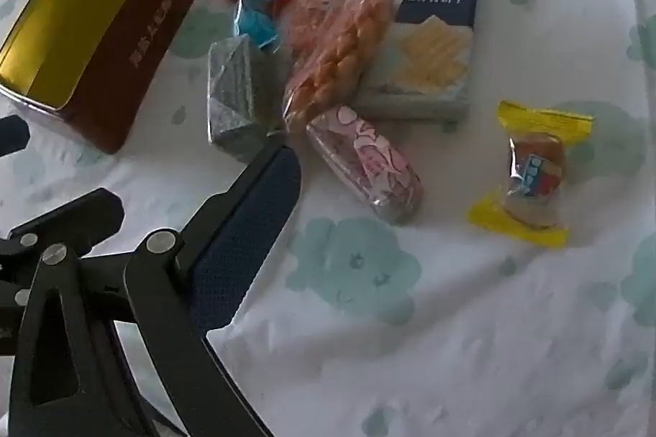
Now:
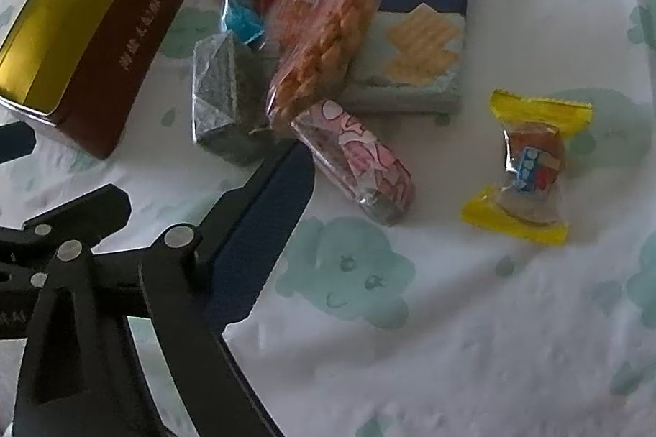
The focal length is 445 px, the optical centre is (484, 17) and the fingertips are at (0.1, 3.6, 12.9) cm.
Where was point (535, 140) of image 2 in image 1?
[539, 149]
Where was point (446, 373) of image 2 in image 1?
[448, 368]
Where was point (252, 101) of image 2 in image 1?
[265, 104]
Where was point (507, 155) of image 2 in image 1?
[512, 162]
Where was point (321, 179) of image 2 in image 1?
[330, 181]
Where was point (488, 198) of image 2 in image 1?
[493, 202]
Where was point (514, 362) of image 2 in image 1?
[513, 358]
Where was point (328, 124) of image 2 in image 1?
[343, 129]
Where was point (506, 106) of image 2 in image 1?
[512, 116]
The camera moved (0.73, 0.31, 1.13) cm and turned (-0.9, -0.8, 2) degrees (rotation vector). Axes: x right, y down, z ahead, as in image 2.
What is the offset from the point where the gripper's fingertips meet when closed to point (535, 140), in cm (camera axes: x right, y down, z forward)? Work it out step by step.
Match in image 1: (539, 149)
Lens distortion: small
Without the rotation = (539, 149) rotated by (0.9, 0.8, -2) degrees = (550, 140)
Shift in x = 550 - 535 = 15 px
Pixels from centre = 550 - 484 = 66 px
Depth = (focal length * move right - pixels from centre * move ahead) / shift = (445 * 0.73 - 66 * 1.13) / 15 = (324.85 - 74.58) / 15 = 250.27 / 15 = 16.7 cm
Right of the camera: about 2.0 cm
Down from the camera: about 4.8 cm
Offset = (right, down, depth) - fingertips = (2.0, 4.8, 16.7) - (0.1, 3.6, 12.9) = (1.9, 1.2, 3.8) cm
If I closed now, would that point be between the fingertips? no
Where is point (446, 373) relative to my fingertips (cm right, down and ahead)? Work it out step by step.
Match in image 1: (448, 368)
Lens distortion: too large to triangulate
Depth: about 12.8 cm
Right of the camera: about -1.5 cm
Down from the camera: about 13.5 cm
Offset = (right, down, depth) - fingertips = (-1.5, 13.5, 12.8) - (0.1, 3.6, 12.9) = (-1.6, 9.9, -0.1) cm
If I closed now, would that point be between the fingertips? no
